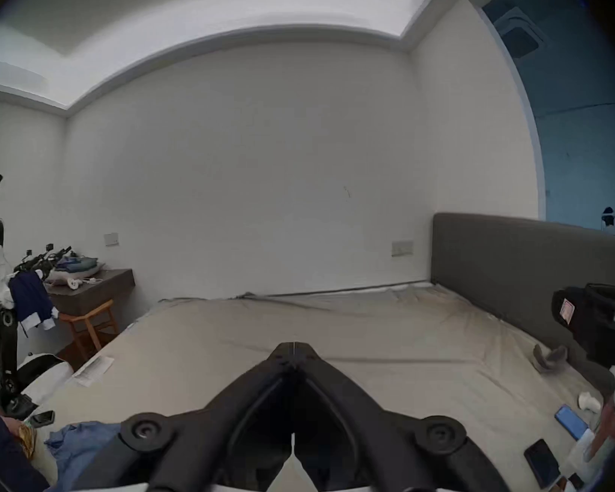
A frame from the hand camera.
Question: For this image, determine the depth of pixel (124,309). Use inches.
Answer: 51.4 inches

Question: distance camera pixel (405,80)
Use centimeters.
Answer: 120.1 centimeters

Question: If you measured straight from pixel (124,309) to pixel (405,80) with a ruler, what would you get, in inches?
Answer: 114.4 inches

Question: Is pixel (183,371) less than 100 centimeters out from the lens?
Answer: Yes

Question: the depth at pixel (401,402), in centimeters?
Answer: 46.7 centimeters

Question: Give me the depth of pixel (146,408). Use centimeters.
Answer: 40.4 centimeters

